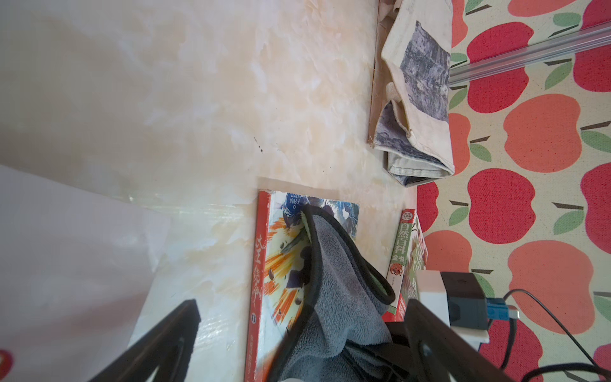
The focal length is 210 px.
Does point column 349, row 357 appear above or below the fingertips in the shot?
Point column 349, row 357 appears below the fingertips in the shot.
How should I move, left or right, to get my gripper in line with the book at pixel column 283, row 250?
The lateral correction needed for the book at pixel column 283, row 250 is to the left.
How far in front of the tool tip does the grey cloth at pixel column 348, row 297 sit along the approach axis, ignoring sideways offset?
In the pointing direction, the distance still to close between the jaws and the grey cloth at pixel column 348, row 297 is 7.0 cm.
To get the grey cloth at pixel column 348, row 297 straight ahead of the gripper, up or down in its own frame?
In the gripper frame, pointing straight at the grey cloth at pixel column 348, row 297 requires the gripper to move down.
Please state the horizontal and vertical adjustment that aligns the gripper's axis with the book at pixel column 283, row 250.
In gripper coordinates, pointing the fingers straight at the book at pixel column 283, row 250 calls for a shift of 1.7 cm to the left and 4.7 cm down.
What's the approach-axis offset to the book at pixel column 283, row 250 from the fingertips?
The approach-axis offset between the TCP and the book at pixel column 283, row 250 is 8.7 cm.
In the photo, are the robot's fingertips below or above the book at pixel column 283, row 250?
The robot's fingertips appear below the book at pixel column 283, row 250 in the photo.
